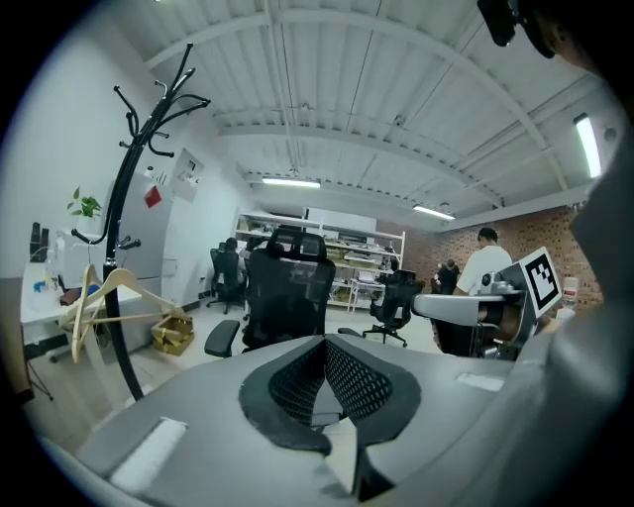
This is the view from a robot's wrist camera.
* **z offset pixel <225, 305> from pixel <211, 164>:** 0.5 metres
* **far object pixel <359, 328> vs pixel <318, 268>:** pixel <359, 328>
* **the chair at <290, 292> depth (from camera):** 0.8 metres
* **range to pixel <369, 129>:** 1.6 metres
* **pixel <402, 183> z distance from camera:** 2.7 metres
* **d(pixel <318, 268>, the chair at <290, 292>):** 0.2 metres
